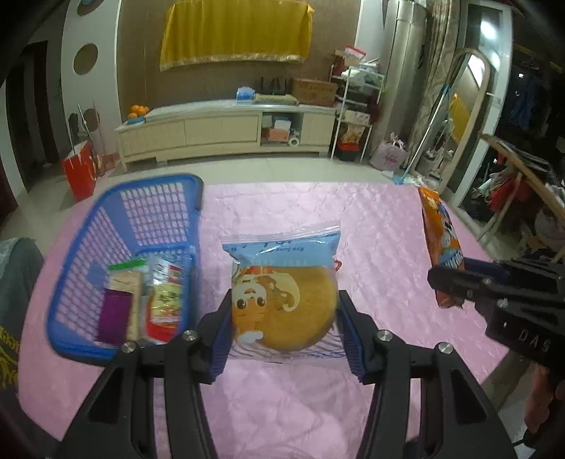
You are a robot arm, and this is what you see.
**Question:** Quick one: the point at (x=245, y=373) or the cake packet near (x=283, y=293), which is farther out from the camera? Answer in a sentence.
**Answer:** That would be the point at (x=245, y=373).

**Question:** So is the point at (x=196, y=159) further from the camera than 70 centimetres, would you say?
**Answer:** Yes.

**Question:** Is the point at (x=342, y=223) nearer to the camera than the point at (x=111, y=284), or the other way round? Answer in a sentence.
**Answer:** The point at (x=111, y=284) is closer to the camera.

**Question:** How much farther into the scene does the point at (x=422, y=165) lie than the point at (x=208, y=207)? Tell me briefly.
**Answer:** Roughly 130.8 centimetres farther from the camera.

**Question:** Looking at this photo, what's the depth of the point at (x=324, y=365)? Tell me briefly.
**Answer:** About 23.1 centimetres from the camera.

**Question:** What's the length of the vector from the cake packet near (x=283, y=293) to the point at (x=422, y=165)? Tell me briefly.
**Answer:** Around 223.8 centimetres.

